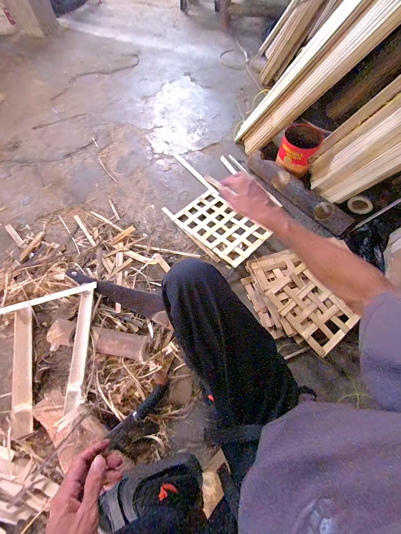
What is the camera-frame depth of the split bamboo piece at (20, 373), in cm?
67.1
